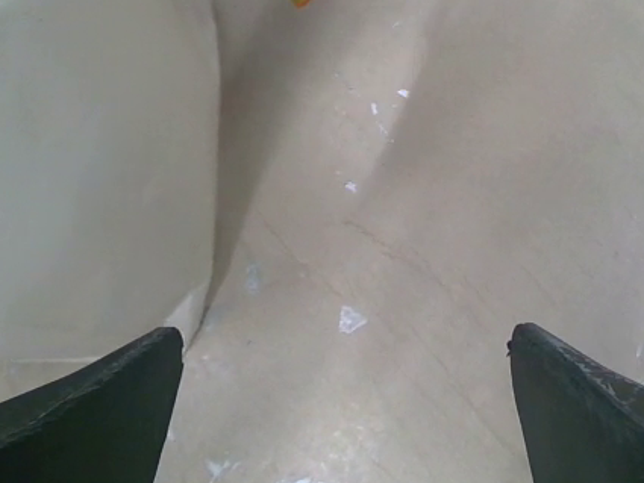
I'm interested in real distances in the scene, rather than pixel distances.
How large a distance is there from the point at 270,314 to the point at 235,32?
0.197 meters

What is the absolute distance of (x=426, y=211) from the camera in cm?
37.1

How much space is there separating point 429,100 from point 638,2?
0.152 metres

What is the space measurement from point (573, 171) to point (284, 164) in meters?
0.186

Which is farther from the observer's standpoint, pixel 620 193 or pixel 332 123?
pixel 332 123

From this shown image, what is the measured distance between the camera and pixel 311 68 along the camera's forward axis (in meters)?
0.402

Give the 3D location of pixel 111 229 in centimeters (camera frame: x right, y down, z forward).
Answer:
(-9.5, -0.5, 27.6)

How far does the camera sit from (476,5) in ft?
1.269

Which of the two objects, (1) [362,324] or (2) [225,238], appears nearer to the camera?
(1) [362,324]

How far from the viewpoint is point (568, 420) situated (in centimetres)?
10.2

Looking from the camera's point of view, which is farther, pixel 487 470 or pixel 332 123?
pixel 332 123

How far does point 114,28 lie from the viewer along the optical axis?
23.8cm

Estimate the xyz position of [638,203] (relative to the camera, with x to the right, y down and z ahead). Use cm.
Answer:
(19.5, -2.3, 34.6)

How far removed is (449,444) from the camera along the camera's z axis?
346mm

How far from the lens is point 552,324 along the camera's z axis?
1.133 feet

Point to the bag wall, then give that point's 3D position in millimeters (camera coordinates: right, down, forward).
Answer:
(35, 115), at (-96, -43, 208)

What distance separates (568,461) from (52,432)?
0.086m

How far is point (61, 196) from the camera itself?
0.779ft
